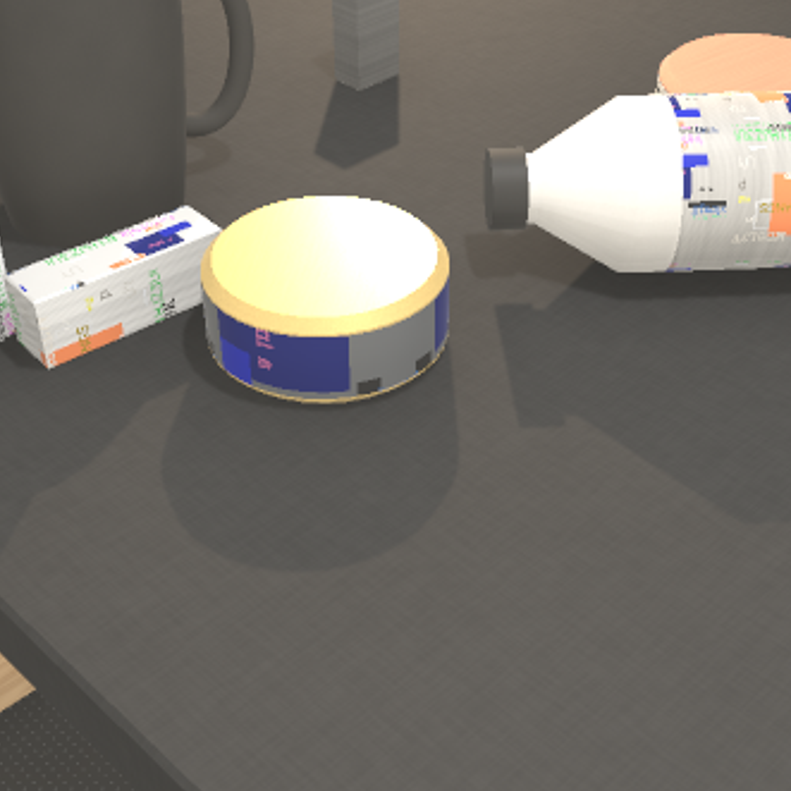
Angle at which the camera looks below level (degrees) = 38
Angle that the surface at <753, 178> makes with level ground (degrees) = 59
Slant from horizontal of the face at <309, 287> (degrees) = 0
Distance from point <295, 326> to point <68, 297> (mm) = 84
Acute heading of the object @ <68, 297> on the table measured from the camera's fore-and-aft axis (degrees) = 51
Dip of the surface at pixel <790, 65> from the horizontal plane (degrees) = 0
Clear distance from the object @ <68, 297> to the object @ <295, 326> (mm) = 5
